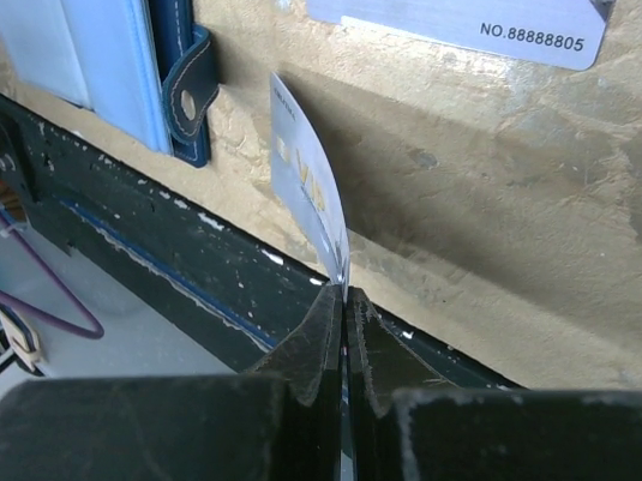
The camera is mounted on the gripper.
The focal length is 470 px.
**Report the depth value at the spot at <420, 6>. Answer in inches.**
4.8 in

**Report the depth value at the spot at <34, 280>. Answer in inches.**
21.0 in

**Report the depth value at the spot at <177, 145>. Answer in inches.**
8.6 in

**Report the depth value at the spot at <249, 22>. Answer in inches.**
6.5 in

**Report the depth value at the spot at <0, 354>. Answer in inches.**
59.3 in

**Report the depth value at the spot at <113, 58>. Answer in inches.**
8.2 in

